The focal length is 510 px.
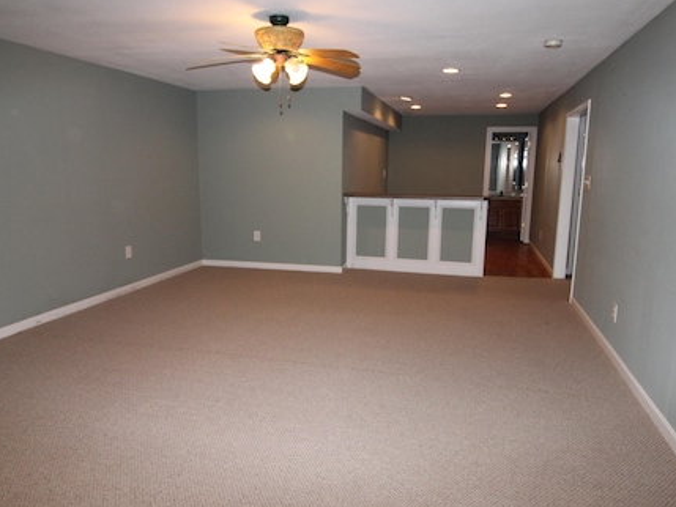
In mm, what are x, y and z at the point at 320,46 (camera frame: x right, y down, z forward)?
(-132, -1579, 3946)

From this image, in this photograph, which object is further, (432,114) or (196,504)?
(432,114)

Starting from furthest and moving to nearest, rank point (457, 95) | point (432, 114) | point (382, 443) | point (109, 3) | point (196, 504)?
1. point (432, 114)
2. point (457, 95)
3. point (109, 3)
4. point (382, 443)
5. point (196, 504)

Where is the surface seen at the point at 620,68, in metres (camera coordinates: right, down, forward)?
(2.11, -1.38, 3.86)

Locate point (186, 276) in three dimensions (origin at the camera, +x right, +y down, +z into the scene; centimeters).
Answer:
(-181, 28, 611)

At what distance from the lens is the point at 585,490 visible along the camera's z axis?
209 centimetres

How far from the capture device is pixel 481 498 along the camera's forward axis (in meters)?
2.04

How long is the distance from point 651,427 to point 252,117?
17.1 feet

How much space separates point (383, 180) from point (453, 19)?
6.14 meters

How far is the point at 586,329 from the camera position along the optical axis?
13.7 feet

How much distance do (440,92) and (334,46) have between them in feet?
8.94

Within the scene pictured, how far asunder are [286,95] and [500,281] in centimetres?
335

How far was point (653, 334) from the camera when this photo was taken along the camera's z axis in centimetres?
280

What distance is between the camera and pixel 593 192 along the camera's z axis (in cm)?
440

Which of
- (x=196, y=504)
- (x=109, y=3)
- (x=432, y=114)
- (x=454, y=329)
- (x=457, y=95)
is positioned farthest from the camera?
(x=432, y=114)

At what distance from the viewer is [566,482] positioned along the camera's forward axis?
7.03ft

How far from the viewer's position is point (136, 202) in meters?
5.40

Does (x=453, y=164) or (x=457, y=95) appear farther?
(x=453, y=164)

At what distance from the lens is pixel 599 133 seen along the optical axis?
4.31 metres

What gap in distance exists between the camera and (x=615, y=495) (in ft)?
6.77

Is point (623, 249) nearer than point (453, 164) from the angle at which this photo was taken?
Yes

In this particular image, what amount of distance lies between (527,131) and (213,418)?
8.27m

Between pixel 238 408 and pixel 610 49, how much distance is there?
3.78 meters
